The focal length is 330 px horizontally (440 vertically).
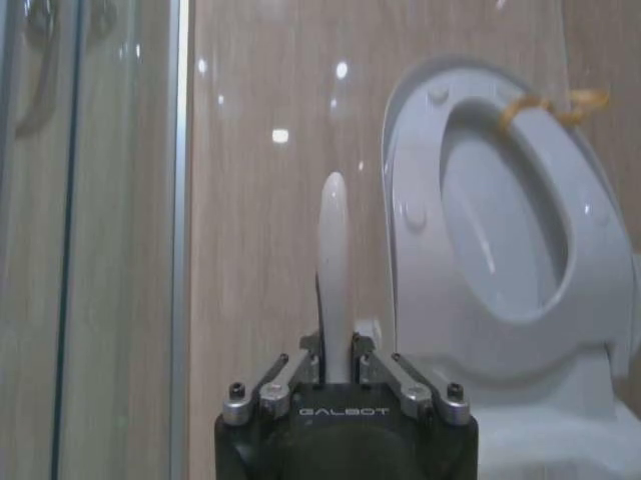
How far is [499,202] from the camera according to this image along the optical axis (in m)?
0.576

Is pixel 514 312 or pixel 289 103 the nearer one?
pixel 514 312

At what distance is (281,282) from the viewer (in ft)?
2.651

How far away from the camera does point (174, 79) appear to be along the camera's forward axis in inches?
31.80

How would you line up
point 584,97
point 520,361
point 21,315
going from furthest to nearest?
point 21,315
point 584,97
point 520,361

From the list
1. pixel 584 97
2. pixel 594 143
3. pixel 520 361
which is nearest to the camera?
pixel 520 361

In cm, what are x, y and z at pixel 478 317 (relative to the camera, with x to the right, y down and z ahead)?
(22.1, 7.3, 46.4)

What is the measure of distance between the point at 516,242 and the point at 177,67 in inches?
32.11

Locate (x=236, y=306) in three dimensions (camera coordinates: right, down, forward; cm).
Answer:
(-21.1, 10.5, 79.3)

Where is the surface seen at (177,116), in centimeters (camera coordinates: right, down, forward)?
(-36.0, -24.6, 80.1)

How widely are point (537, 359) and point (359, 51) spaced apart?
0.728m

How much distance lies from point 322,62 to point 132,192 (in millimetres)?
545

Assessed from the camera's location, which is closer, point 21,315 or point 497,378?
point 497,378

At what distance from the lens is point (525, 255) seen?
55.3cm

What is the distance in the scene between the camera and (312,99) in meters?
0.884

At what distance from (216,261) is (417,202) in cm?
51.6

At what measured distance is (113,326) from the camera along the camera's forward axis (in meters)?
0.677

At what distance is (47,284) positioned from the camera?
0.737 metres

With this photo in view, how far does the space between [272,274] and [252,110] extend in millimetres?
340

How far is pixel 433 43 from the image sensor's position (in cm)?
92.7

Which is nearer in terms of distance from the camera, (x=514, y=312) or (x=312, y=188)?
(x=514, y=312)

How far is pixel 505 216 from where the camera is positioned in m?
0.570

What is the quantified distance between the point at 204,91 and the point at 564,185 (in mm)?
831
